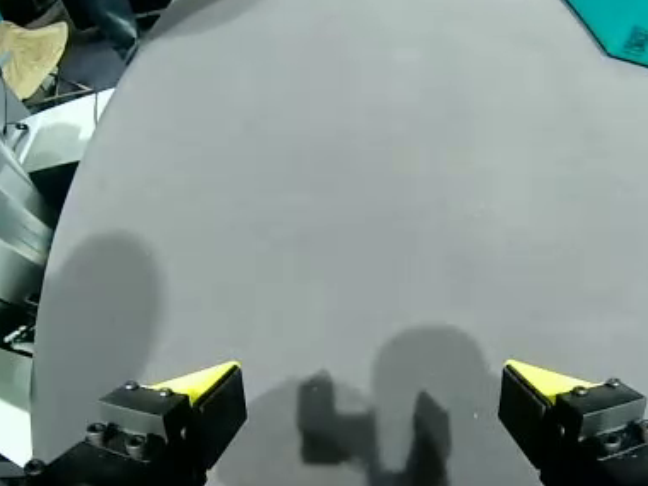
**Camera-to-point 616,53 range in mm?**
302 millimeters

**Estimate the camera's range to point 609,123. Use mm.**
266 millimeters

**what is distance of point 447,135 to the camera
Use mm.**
274 millimeters

